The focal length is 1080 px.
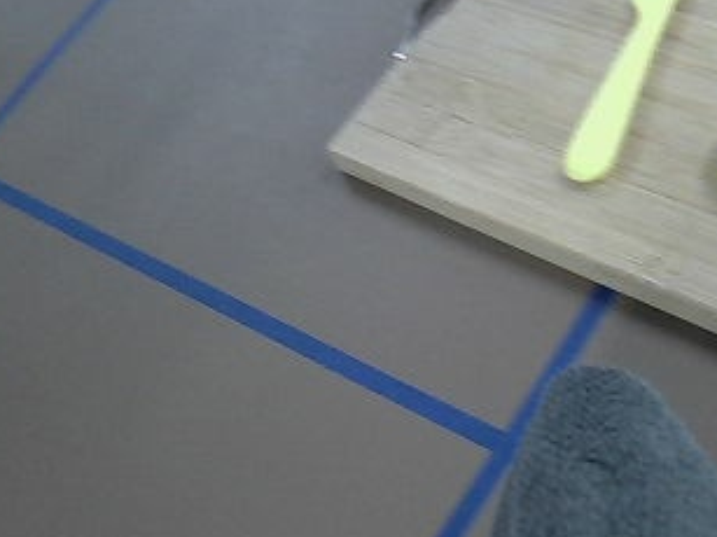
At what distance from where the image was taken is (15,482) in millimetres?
514

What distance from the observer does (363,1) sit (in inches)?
24.13

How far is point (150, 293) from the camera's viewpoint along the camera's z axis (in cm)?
55.0

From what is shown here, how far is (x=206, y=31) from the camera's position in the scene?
0.647m

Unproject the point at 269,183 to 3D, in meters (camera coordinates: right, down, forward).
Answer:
(-0.045, -0.043, 0.563)

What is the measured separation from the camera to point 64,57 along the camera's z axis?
0.683m

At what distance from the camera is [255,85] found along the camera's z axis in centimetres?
60.7

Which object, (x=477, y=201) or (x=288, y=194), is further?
(x=288, y=194)

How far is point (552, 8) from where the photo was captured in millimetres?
537

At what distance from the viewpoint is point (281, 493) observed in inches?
18.08

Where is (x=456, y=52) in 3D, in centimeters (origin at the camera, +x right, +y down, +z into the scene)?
(4.9, -10.6, 54.3)

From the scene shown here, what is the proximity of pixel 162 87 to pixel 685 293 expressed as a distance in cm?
33.8

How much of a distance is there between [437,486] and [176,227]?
21.5 centimetres

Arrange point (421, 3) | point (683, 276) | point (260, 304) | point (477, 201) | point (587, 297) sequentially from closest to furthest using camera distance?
point (683, 276) < point (587, 297) < point (477, 201) < point (260, 304) < point (421, 3)

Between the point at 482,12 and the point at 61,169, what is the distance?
0.824 feet

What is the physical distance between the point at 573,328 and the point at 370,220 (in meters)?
0.121

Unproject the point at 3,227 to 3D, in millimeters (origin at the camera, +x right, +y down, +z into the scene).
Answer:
(-197, -22, 617)

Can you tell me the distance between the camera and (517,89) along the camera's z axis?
516 millimetres

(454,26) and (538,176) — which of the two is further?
(454,26)

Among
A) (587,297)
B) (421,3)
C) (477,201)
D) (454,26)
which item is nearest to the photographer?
(587,297)

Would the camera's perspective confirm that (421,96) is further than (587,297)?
Yes

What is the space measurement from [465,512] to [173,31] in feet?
1.195

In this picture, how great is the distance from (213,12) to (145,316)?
0.207 meters
